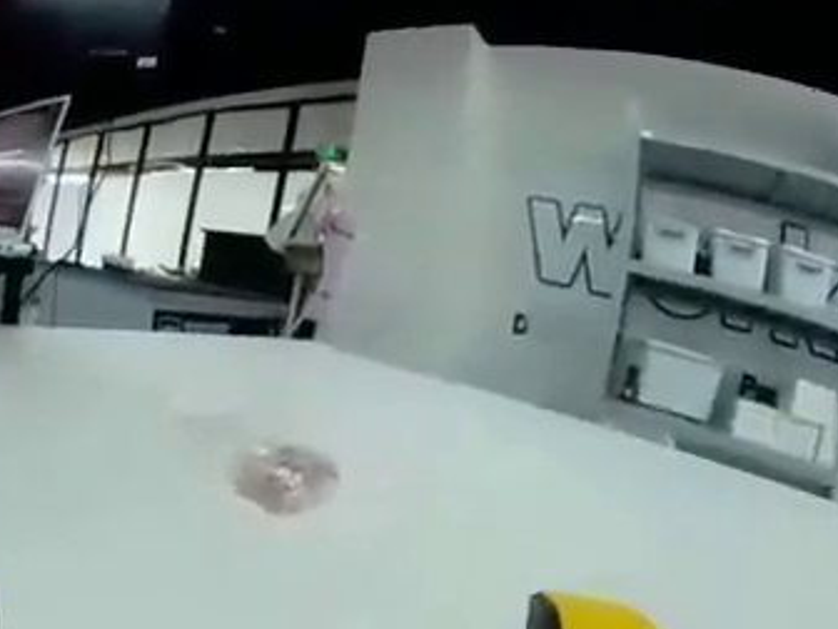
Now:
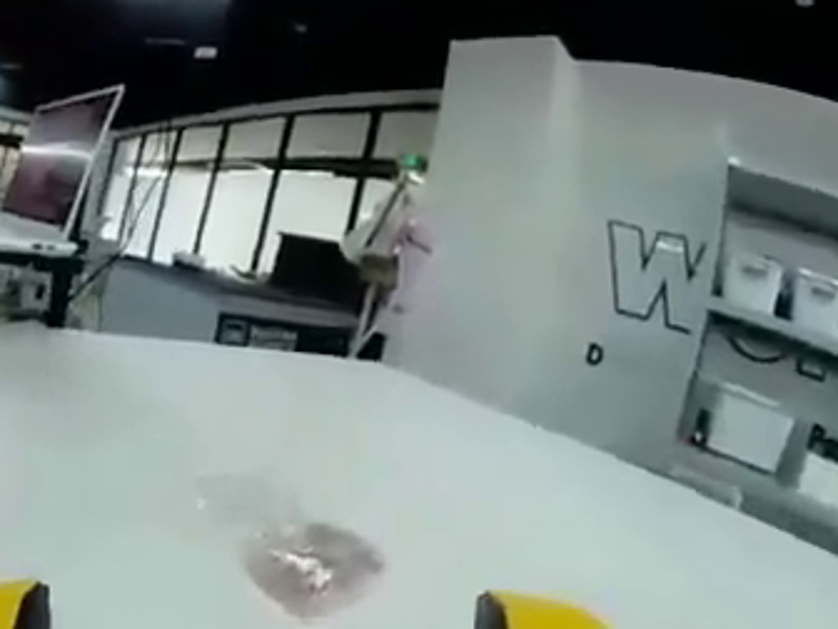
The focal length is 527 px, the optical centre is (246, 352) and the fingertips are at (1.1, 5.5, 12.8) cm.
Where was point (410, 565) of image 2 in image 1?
[374, 511]
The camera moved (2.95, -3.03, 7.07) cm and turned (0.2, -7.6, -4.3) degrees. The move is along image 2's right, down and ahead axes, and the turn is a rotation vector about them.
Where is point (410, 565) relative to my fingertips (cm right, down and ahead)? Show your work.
Match in image 1: (374, 511)
Lens distortion: too large to triangulate
Depth ≈ 33.6 cm
Right of the camera ≈ 11.5 cm
Down from the camera ≈ 14.9 cm
Offset = (right, down, depth) - fingertips = (11.5, 14.9, 33.6) - (1.1, 5.5, 12.8) = (10.4, 9.4, 20.8) cm
Between the fingers? no
